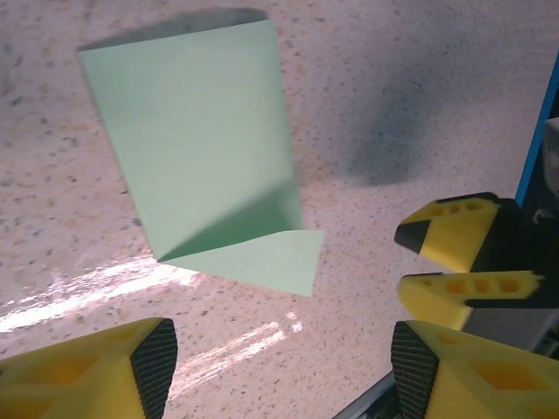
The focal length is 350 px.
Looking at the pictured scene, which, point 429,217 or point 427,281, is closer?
point 427,281

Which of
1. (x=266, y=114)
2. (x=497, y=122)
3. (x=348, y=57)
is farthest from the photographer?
(x=497, y=122)

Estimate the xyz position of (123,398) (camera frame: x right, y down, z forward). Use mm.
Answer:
(-29, 35, 65)

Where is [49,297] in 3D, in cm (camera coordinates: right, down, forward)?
(-10.0, 3.8, 15.1)

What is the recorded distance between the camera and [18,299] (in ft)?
0.470

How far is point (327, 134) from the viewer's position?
23.2 centimetres

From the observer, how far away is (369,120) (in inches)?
10.09

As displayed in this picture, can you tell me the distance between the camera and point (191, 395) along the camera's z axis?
223 mm

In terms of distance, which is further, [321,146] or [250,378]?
[250,378]

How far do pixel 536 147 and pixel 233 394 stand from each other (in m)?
0.605

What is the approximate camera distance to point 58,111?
0.436 ft

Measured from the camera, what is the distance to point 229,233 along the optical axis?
0.204 metres

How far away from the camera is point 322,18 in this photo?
0.658 ft

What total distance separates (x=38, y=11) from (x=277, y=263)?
7.05 inches

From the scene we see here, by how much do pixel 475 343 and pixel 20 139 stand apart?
0.516 ft

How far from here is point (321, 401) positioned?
337 millimetres

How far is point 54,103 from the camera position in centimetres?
13.1

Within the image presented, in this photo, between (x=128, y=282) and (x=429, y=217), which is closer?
(x=128, y=282)

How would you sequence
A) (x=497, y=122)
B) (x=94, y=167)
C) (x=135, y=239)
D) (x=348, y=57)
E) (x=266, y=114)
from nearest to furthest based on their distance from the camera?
(x=94, y=167) < (x=135, y=239) < (x=266, y=114) < (x=348, y=57) < (x=497, y=122)

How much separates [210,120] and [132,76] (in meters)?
0.041

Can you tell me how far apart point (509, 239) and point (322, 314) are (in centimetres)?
14.8

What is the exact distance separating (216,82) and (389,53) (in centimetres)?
14.2

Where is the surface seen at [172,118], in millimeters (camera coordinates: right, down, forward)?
(-50, -42, 162)
